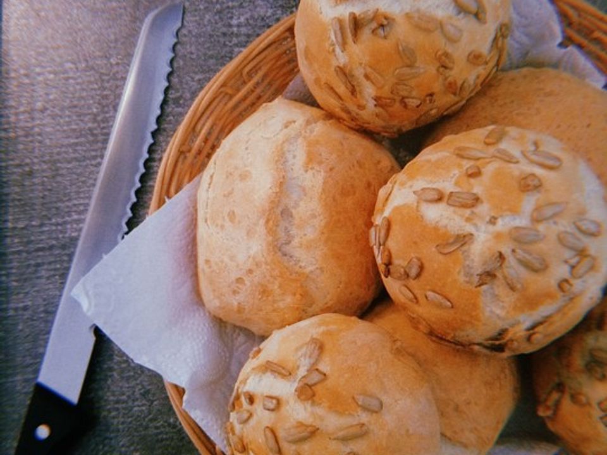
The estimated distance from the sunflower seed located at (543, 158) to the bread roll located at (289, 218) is 9.4 cm.
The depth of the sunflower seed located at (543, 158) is 25.5 cm.
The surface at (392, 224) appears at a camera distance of 26.8 cm.
